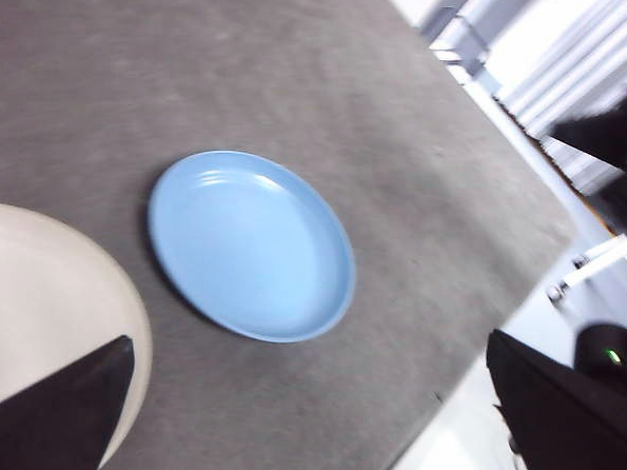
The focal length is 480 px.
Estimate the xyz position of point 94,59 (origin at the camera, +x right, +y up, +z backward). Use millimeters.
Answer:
(-217, 174, -474)

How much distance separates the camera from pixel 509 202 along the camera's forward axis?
814 millimetres

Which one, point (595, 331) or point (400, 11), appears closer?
point (595, 331)

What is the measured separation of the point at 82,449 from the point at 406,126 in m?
0.722

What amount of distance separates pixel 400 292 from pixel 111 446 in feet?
1.116

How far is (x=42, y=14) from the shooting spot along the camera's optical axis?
0.469m

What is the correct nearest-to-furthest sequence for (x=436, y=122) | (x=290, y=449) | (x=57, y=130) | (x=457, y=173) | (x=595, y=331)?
(x=290, y=449)
(x=57, y=130)
(x=595, y=331)
(x=457, y=173)
(x=436, y=122)

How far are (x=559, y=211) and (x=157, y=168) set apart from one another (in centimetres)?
76.7

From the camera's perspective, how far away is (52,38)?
459mm

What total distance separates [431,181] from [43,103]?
50.5 cm

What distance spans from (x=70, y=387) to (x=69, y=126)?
0.381m

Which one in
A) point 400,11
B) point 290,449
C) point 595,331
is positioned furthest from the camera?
point 400,11

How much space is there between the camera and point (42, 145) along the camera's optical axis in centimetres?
39.3

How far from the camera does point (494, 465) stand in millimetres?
471

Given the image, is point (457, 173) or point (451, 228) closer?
point (451, 228)

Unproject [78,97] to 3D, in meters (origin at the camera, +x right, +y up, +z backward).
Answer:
(-0.215, 0.126, -0.439)

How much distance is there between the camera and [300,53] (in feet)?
2.310

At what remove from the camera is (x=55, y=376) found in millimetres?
99

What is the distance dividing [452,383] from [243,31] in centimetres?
51.7

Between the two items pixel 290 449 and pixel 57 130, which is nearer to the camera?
pixel 290 449

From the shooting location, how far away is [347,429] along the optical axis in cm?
40.7

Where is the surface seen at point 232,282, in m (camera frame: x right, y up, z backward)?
(-0.070, -0.041, -0.413)

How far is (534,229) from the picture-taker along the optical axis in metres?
0.813
